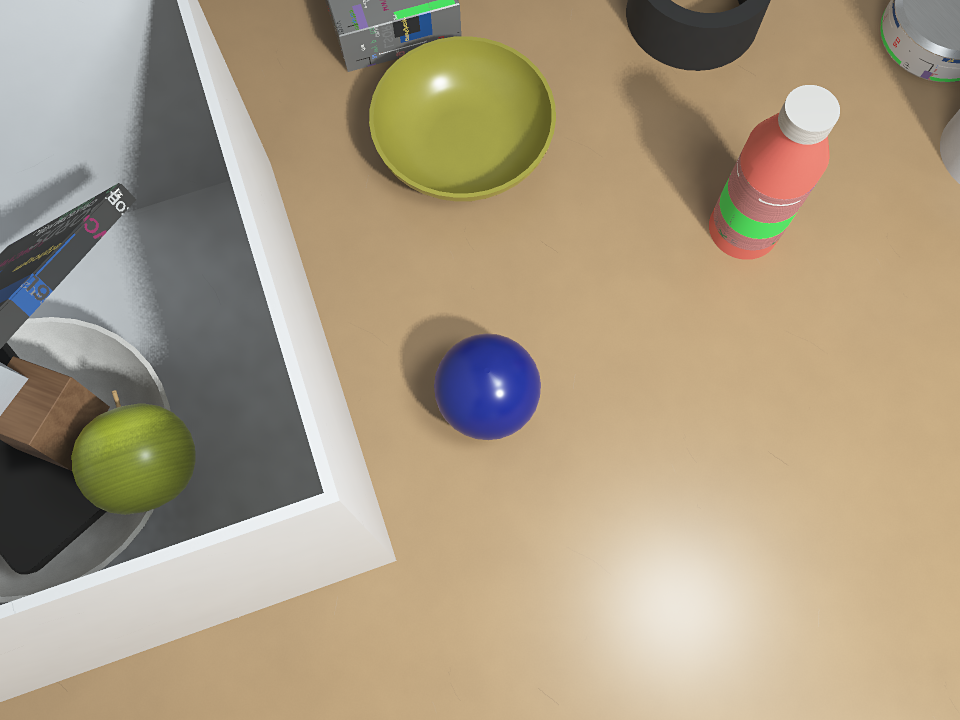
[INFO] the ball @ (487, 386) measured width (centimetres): 6.4
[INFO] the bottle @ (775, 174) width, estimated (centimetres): 4.9
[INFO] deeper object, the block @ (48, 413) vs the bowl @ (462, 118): bowl
